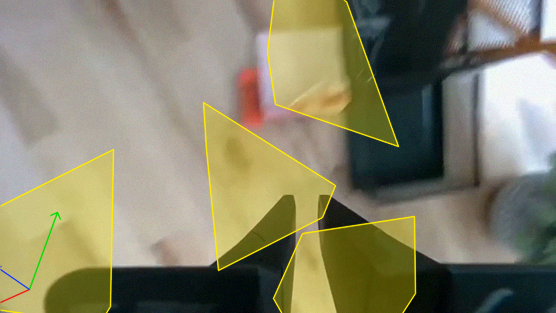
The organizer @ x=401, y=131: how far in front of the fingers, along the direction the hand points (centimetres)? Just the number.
17.4
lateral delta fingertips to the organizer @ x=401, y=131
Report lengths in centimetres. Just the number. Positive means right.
10.6
